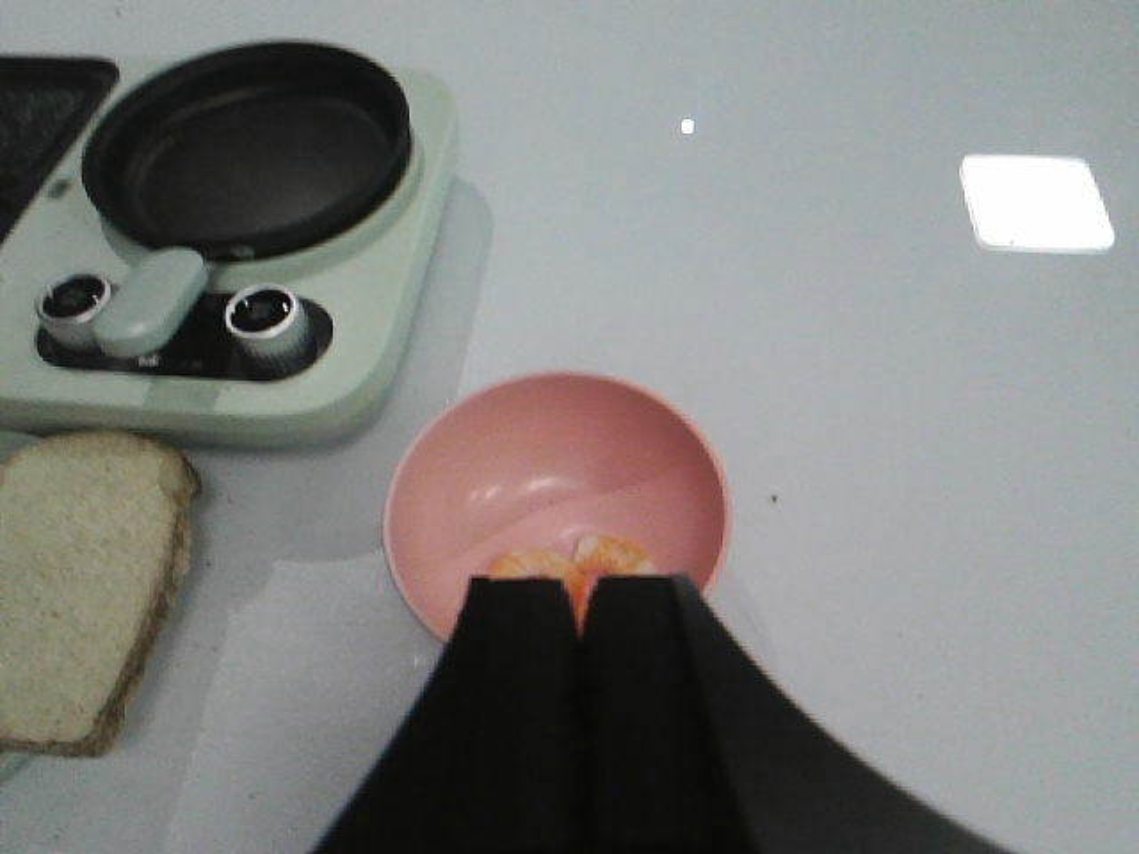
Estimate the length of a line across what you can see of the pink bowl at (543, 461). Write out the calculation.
True size ≈ 13.5 cm
Edge pixels: (382, 526), (718, 462)
Size in the image = √((718 − 382)² + (526 − 462)²) = 342 px
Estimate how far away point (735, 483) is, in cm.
41.4
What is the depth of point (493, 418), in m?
0.382
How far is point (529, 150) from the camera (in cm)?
55.8
